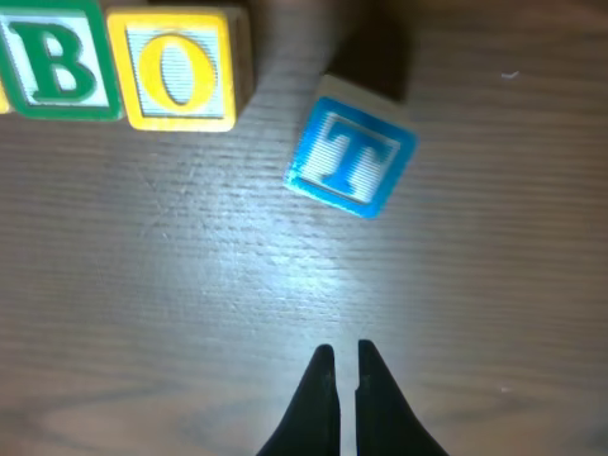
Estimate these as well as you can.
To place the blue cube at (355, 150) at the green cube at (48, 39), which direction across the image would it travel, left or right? left
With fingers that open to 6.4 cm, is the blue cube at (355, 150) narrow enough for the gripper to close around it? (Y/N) Y
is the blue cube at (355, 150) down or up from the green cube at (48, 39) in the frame down
